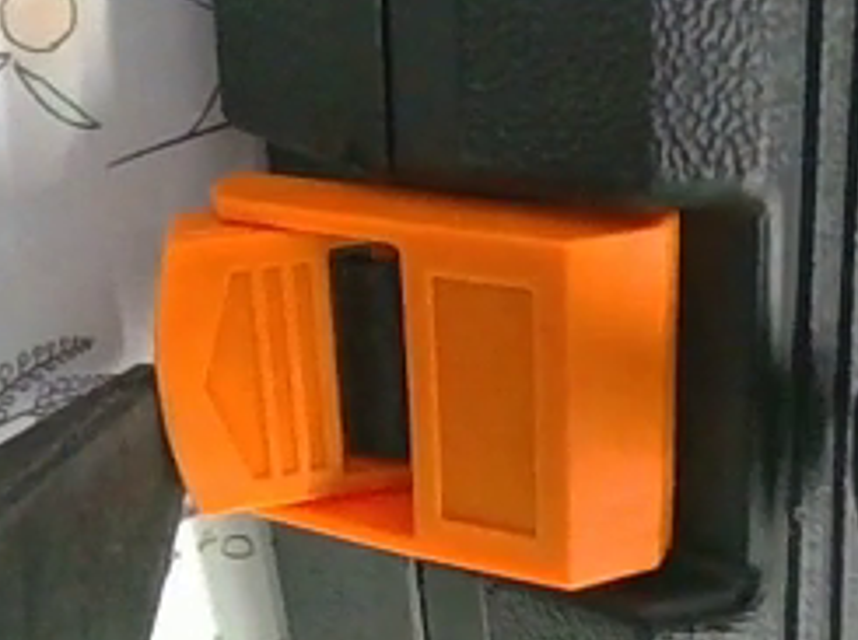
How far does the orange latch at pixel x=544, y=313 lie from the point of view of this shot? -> About 11.9 cm
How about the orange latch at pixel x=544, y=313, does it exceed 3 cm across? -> Yes
